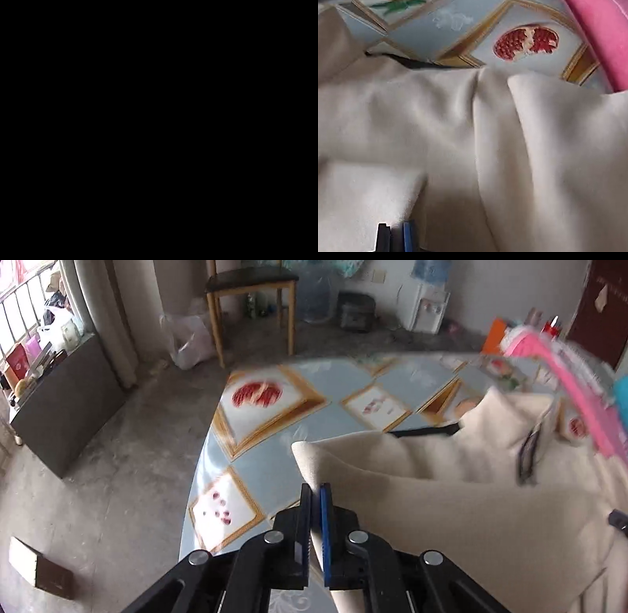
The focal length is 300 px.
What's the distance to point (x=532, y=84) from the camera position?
Close to 20 cm.
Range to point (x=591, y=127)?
That's 18 cm.
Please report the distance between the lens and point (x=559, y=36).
27 cm or so.
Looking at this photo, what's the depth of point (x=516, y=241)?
Around 14 cm.
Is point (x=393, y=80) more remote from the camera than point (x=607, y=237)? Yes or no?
yes
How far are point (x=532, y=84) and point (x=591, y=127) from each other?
Roughly 5 cm in a straight line.
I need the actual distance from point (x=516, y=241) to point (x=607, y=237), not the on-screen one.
Somewhere around 5 cm.
